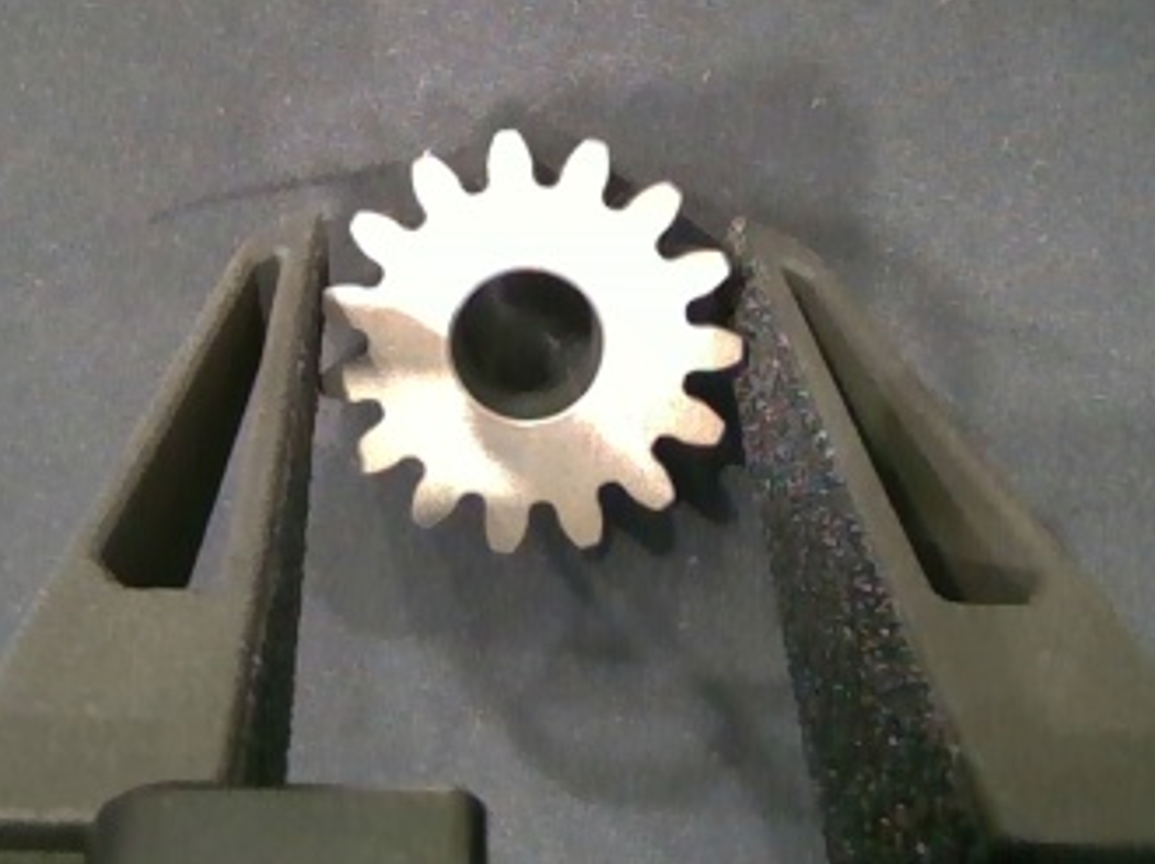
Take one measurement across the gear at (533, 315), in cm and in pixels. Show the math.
True size ≈ 4.1 cm
Opposite edges: (511, 133), (560, 526)
Size in the image = √((560 - 511)² + (526 - 133)²) = 396 px
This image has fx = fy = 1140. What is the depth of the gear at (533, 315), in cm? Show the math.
Depth = focal length · true size / size in the image = 1140 · 4.1 / 396 = 11.8 cm
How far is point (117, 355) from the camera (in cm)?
13.9
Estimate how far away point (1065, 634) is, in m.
0.074
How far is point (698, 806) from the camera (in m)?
0.139
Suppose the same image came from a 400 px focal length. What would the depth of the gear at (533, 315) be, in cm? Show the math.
Depth = focal length · true size / size in the image = 400 · 4.1 / 396 = 4.1 cm
